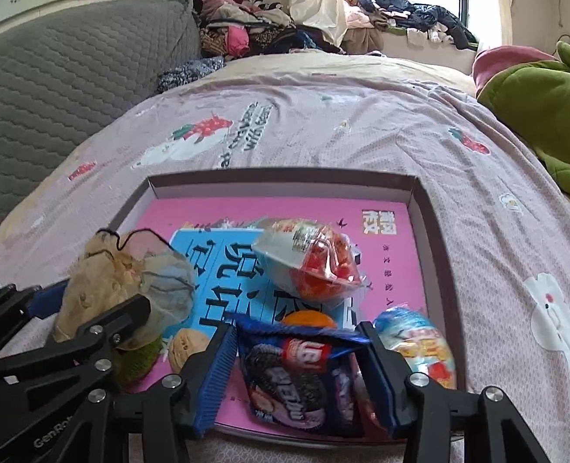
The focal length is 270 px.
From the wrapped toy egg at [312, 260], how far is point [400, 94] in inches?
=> About 20.6 inches.
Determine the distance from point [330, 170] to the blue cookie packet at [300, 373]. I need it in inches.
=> About 7.8 inches.
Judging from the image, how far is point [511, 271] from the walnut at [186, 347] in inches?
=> About 10.5 inches.
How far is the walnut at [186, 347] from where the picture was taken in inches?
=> About 5.5 inches.
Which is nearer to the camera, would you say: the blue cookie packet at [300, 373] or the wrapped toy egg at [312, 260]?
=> The blue cookie packet.
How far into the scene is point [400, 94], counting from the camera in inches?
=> About 19.4 inches.
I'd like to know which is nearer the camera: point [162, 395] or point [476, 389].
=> Point [162, 395].
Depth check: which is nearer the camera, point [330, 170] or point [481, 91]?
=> Point [330, 170].
